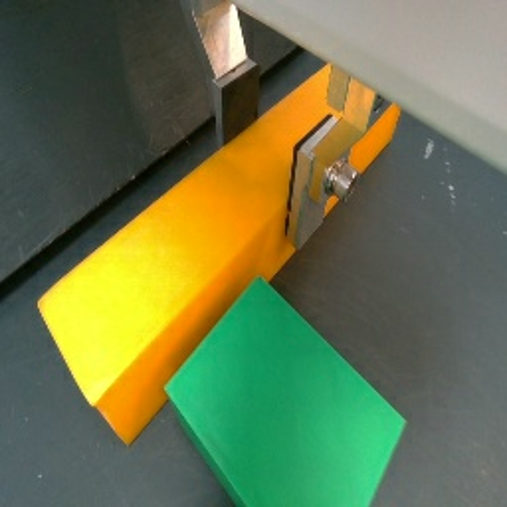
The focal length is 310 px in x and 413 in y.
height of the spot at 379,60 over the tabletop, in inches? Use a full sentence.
Relative to the tabletop, the height of the spot at 379,60 is 3.9 inches.

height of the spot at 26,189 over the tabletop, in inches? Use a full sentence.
Relative to the tabletop, the height of the spot at 26,189 is 1.0 inches.

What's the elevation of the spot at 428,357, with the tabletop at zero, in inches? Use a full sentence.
Measured up from the tabletop, the spot at 428,357 is at 0.0 inches.

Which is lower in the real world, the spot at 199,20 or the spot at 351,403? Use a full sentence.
Of the spot at 199,20 and the spot at 351,403, the spot at 351,403 is lower.

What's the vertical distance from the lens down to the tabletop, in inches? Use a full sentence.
The camera is 5.0 inches above the tabletop.

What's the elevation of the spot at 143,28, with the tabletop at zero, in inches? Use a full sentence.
Measured up from the tabletop, the spot at 143,28 is at 1.8 inches.

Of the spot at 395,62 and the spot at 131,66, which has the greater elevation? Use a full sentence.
Of the spot at 395,62 and the spot at 131,66, the spot at 395,62 is higher.

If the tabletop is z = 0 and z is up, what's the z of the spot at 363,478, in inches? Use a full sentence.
Measured up from the tabletop, the spot at 363,478 is at 1.2 inches.

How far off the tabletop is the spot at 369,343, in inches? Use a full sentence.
Relative to the tabletop, the height of the spot at 369,343 is 0.0 inches.

